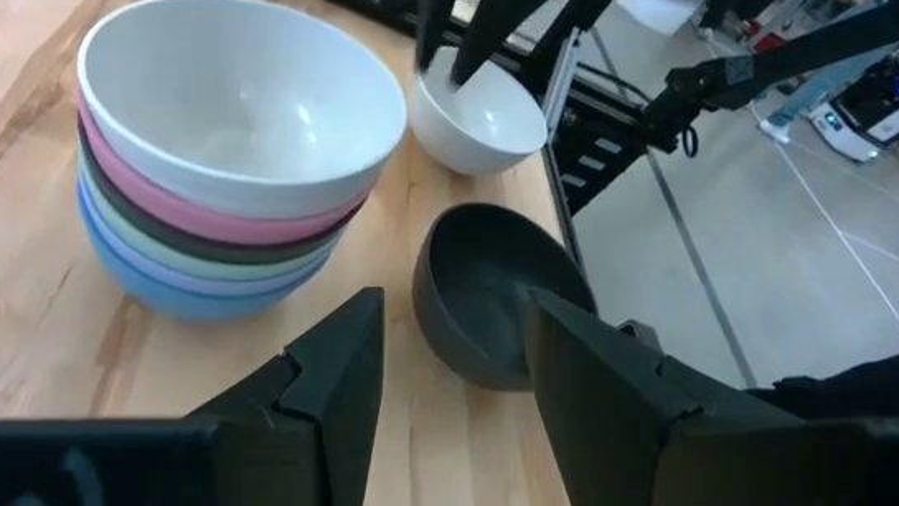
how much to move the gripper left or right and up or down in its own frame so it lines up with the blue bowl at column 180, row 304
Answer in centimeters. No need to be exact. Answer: 13 centimeters to the left, then 8 centimeters down
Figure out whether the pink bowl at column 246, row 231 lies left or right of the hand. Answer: left
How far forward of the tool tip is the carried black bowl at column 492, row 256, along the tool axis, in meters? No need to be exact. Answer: 0.32 meters
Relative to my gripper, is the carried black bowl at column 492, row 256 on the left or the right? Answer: right
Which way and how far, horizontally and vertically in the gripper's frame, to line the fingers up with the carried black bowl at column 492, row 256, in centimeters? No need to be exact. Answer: 6 centimeters to the right, then 13 centimeters down
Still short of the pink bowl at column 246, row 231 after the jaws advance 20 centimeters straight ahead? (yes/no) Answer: no
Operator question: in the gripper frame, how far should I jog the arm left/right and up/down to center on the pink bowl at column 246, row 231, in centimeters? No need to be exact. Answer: 8 centimeters to the left, then 3 centimeters down
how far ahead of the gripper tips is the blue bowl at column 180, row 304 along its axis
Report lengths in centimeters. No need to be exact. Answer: 14 centimeters
